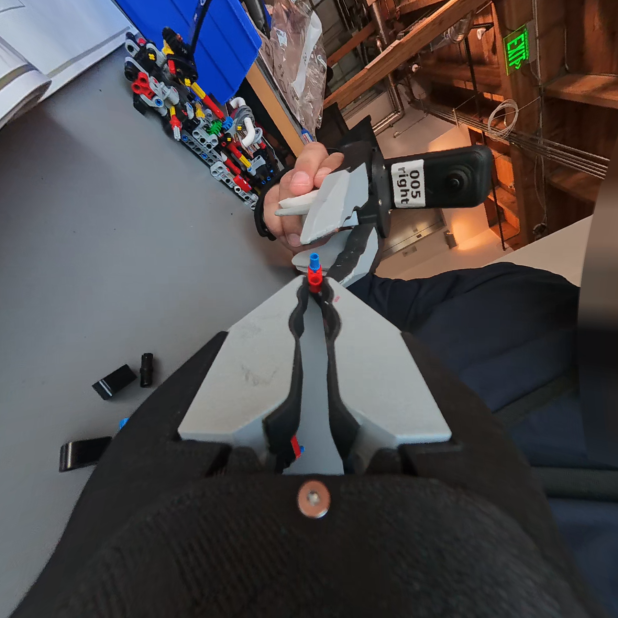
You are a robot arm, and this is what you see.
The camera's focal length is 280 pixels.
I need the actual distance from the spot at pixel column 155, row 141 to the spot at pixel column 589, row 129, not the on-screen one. 189.0 inches.
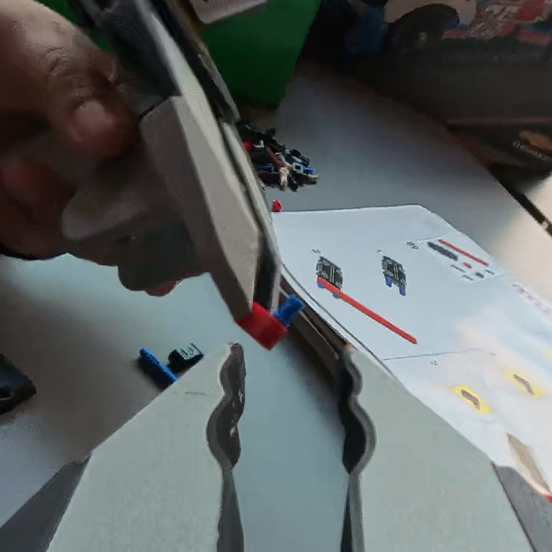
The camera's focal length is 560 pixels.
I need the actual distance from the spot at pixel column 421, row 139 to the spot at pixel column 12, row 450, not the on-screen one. 20.1 inches.
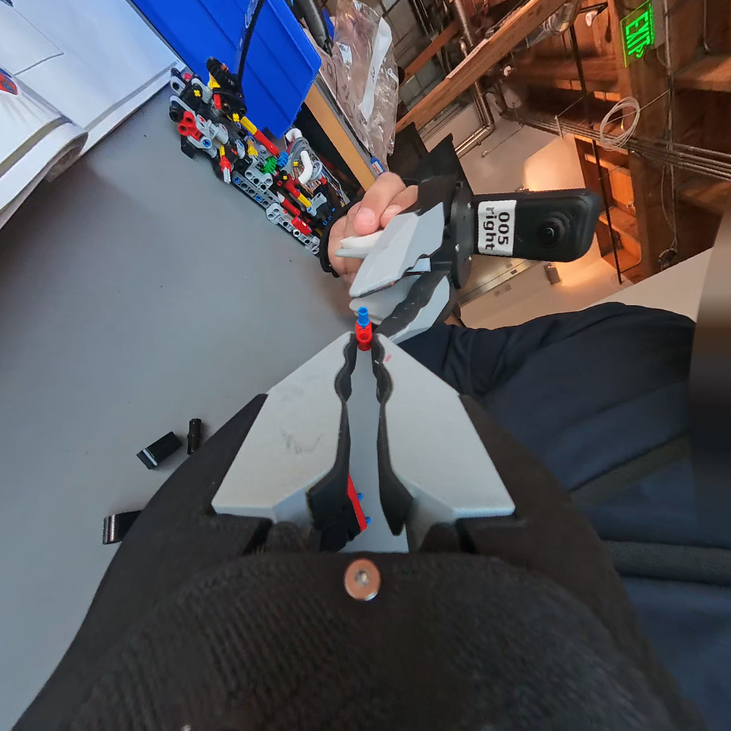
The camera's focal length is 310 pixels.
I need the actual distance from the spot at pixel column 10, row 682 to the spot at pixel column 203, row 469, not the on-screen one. 2.9 inches.
